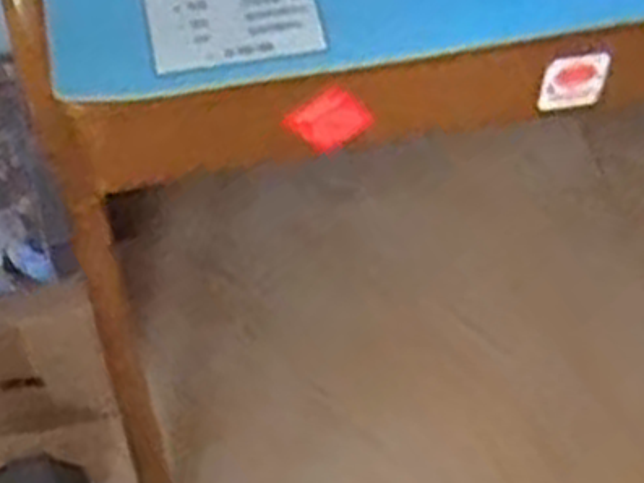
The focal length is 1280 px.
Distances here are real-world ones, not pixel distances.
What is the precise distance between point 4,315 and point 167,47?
0.669 meters

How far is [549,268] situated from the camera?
1.531 meters

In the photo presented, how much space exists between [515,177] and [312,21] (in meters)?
0.859

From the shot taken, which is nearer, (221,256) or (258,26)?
(258,26)

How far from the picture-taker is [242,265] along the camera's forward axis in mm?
1552

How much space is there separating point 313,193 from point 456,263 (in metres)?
0.189

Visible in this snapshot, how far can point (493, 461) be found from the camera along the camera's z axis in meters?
1.428

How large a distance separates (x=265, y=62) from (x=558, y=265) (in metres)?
0.875

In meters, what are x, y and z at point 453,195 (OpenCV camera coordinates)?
(0.157, -0.055, 1.541)

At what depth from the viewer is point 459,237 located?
152.4 cm

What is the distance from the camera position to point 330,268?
5.031 feet

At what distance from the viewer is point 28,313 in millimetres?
1325

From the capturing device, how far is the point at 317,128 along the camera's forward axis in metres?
0.794

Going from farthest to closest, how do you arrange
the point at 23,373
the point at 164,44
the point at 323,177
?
the point at 323,177 > the point at 23,373 > the point at 164,44

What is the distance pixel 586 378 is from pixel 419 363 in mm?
194

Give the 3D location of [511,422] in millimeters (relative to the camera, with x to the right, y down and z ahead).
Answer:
(213, 203, 1438)

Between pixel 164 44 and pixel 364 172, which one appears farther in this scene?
pixel 364 172

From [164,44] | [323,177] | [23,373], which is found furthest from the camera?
[323,177]

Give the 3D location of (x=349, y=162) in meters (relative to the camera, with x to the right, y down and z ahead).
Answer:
(0.033, -0.094, 1.537)

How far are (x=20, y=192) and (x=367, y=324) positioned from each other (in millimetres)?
437

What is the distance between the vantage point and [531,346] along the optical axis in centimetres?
147.9

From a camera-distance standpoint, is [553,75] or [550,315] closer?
[553,75]

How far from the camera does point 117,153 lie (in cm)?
79.0
